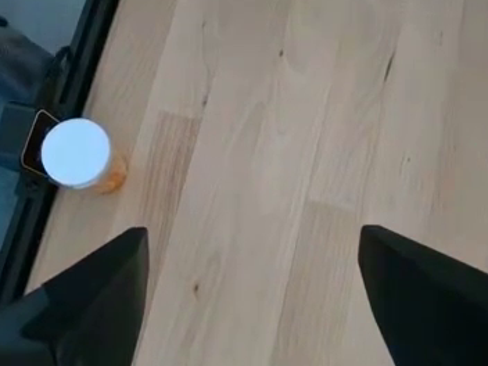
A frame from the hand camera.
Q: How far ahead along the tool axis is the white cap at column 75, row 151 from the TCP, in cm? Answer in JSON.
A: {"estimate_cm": 18.3}
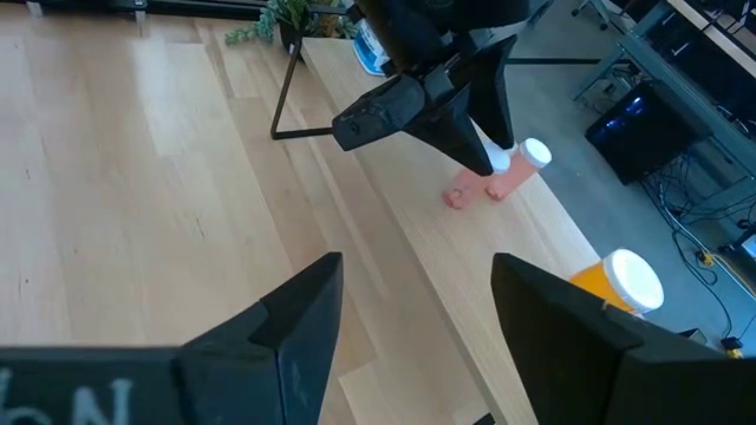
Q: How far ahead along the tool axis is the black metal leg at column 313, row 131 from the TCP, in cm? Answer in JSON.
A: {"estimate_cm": 42.8}
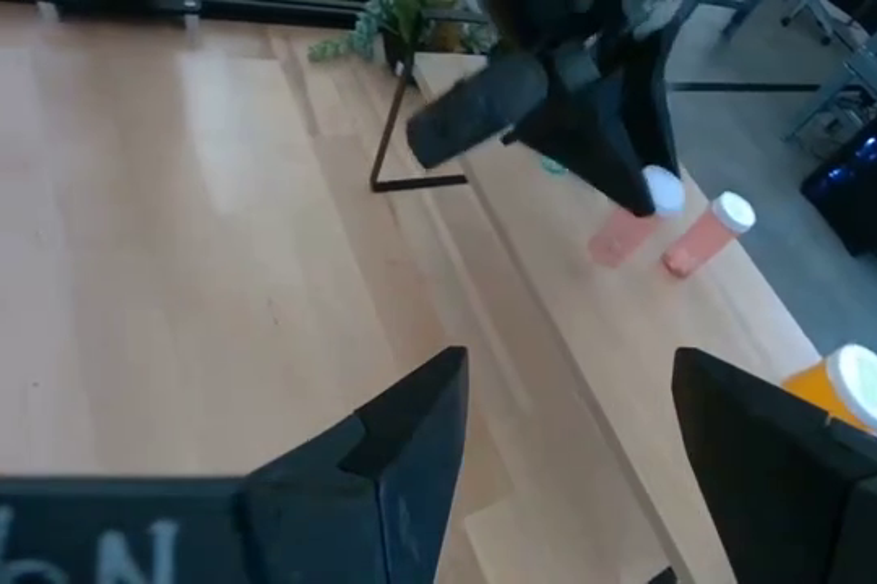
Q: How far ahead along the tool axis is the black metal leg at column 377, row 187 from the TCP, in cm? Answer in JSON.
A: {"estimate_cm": 39.4}
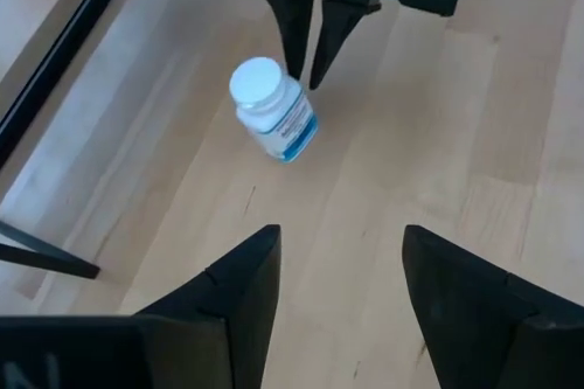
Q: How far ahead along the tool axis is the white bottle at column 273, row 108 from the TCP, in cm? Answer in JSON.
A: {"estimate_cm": 17.1}
